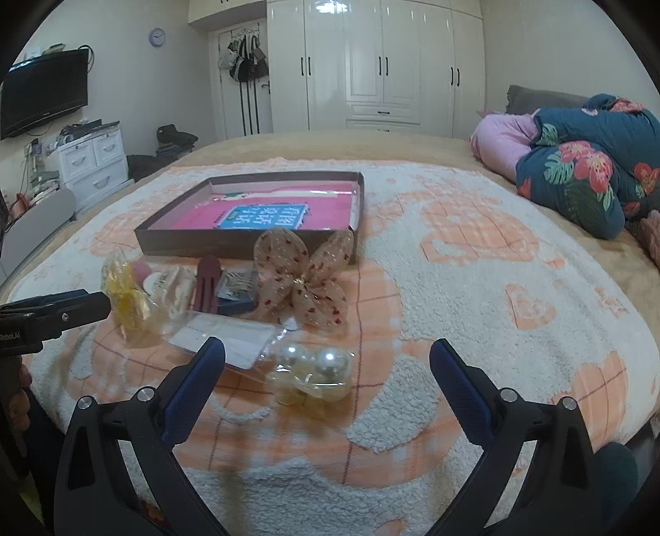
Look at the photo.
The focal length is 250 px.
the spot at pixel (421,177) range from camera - 0.515 meters
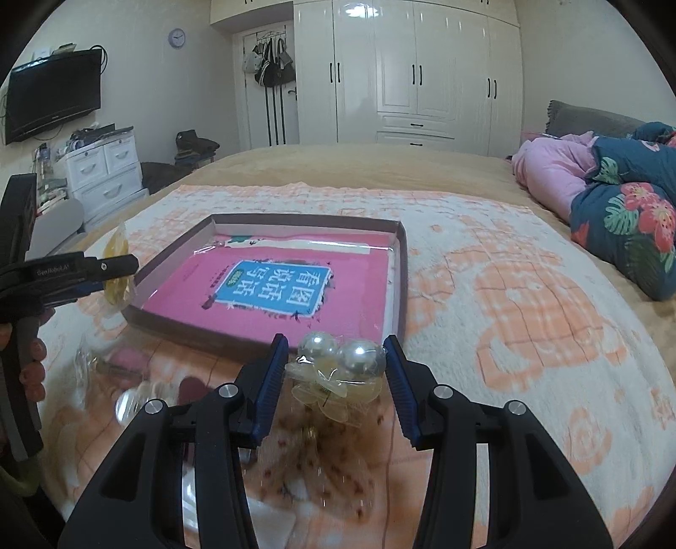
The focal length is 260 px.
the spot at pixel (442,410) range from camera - 0.067 meters
